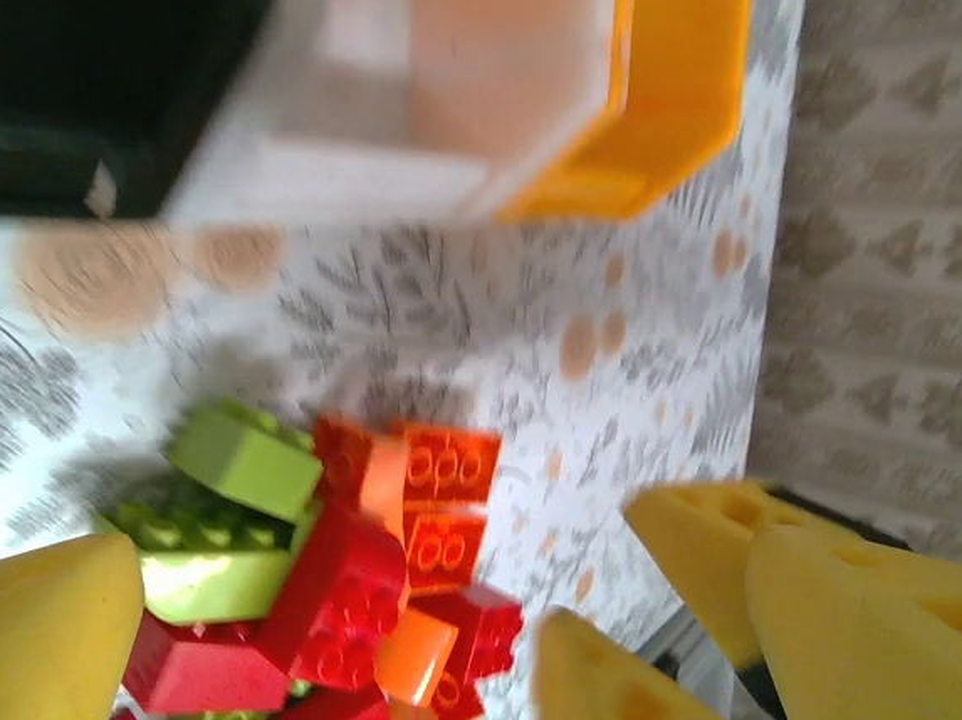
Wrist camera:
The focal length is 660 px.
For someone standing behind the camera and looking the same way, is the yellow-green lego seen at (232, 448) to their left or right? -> left
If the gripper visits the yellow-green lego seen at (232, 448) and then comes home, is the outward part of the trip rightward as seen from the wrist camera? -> no
